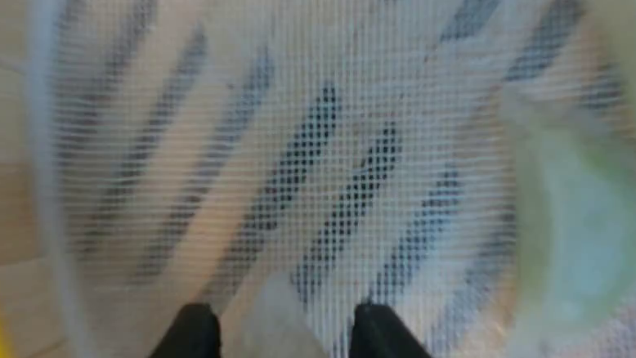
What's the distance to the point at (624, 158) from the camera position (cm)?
Roughly 13.0 cm
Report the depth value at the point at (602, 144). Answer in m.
Roughly 0.131 m
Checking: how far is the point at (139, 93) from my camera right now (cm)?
Roughly 13.9 cm
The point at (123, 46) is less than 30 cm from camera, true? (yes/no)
Yes
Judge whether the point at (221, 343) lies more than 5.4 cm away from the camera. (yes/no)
Yes
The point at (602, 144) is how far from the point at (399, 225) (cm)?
Roughly 3.7 cm
